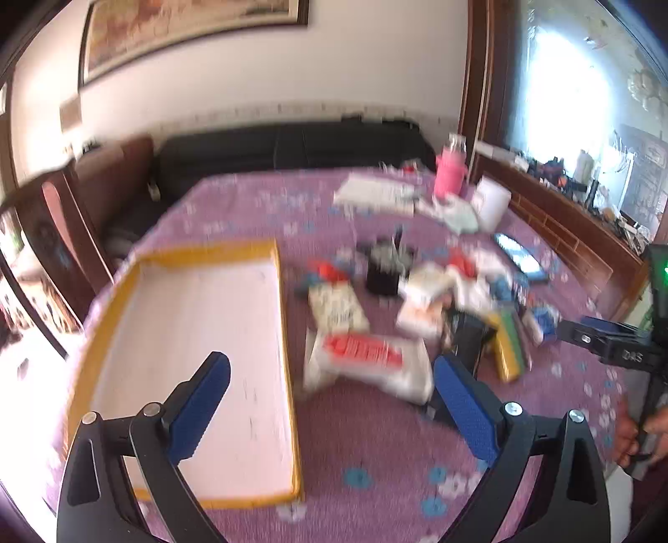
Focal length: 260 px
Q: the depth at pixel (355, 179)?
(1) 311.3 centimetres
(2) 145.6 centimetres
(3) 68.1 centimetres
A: 3
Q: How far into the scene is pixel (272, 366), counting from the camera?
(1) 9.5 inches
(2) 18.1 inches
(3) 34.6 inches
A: 1
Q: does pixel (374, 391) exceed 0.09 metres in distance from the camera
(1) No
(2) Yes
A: 2
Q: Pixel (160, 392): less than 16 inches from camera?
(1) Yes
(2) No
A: 1
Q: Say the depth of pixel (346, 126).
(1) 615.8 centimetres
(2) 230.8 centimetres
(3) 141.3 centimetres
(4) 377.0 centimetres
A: 3
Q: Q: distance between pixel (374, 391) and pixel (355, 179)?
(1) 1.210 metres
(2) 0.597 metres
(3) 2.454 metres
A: 2
